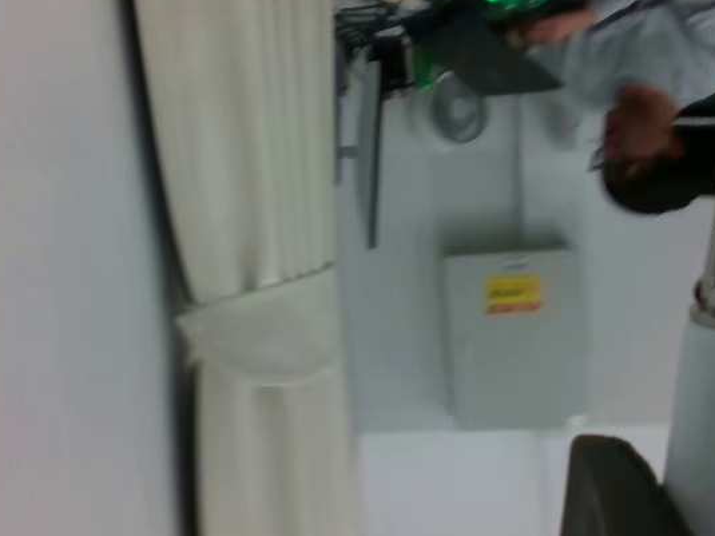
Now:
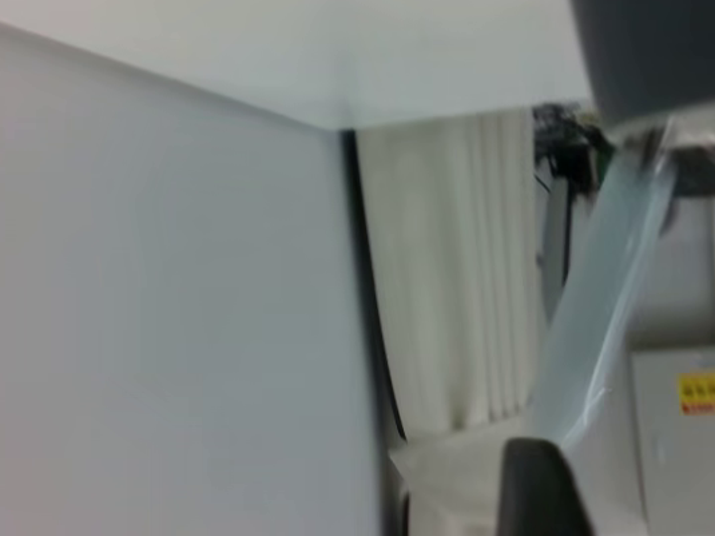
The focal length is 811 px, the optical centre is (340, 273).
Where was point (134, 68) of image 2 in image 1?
out of view
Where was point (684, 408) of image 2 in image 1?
[491, 309]
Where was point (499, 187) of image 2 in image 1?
[290, 26]
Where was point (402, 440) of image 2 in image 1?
[191, 304]
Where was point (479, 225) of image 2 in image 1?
[268, 66]
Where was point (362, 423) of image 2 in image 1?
[143, 282]
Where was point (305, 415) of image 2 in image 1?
[61, 257]
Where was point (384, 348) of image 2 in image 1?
[167, 203]
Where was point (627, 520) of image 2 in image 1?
[437, 415]
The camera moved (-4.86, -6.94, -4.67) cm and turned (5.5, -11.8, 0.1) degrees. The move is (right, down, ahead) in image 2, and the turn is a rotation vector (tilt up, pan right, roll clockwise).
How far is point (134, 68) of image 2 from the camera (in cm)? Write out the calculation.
Match in image 1: out of view, so can't triangulate
Depth by eye ≈ 43.8 cm
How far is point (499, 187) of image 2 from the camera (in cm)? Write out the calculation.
Match in image 1: (290, 26)
Lens distortion: small
With the camera's turn undone = (290, 26) rotated by (-5.5, 11.8, -0.1) degrees = (457, 107)
Shift in y = 107 - 187 = -80 px
Pixels from centre = 107 - 273 = -166 px
Depth = (focal length × move down - pixels from centre × move ahead) / shift = (811 × (-6.94) - (-166) × (-4.67)) / (-80) = (-5628.34 - 775.22) / (-80) = -6403.56 / (-80) = 80.0 cm
